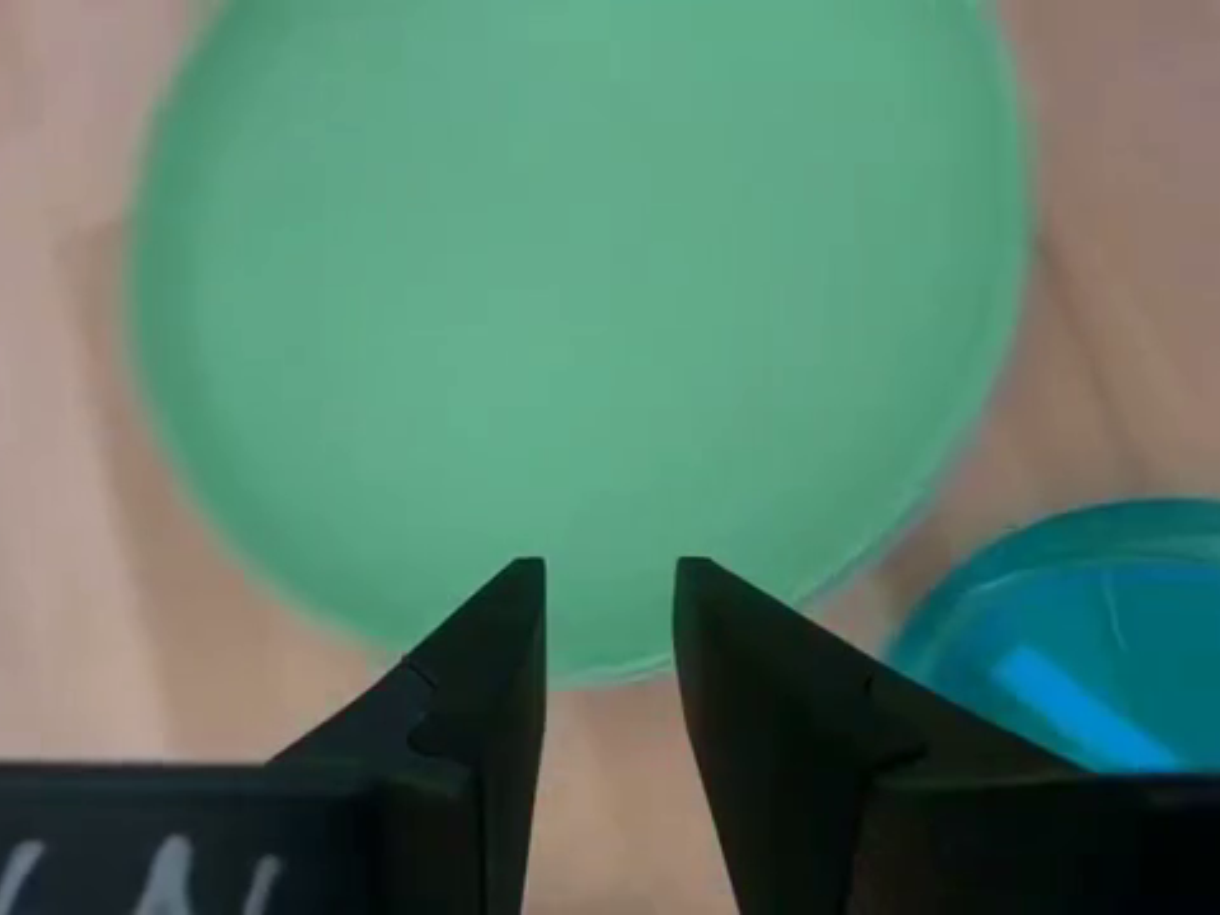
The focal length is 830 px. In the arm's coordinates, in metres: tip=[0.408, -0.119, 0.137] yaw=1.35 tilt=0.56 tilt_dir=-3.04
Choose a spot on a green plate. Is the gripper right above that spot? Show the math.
Green plate: at (583, 250)
Where the gripper would land: (661, 613)
Gap right in the image ≈ -0.019 m
Gap up in the image ≈ 0.103 m
Image right, in the arm's axes = (cos(yaw), sin(yaw)) = (cos(1.35), sin(1.35)) = (0.219, 0.976)
Image up, in the arm's axes = (-sin(yaw), cos(yaw)) = (-0.976, 0.219)
Move = gap right × image right + gap up × image up = -0.019 × (0.219, 0.976) + 0.103 × (-0.976, 0.219) = (-0.105, 0.004) m
Target = tip + move = (0.408, -0.119) + (-0.105, 0.004) = (0.303, -0.115) m
Length of the move = √((-0.105)² + 0.004²) = 0.105 m
Lined up (within 0.02 m)? 0.105 ≥ 0.02, so no
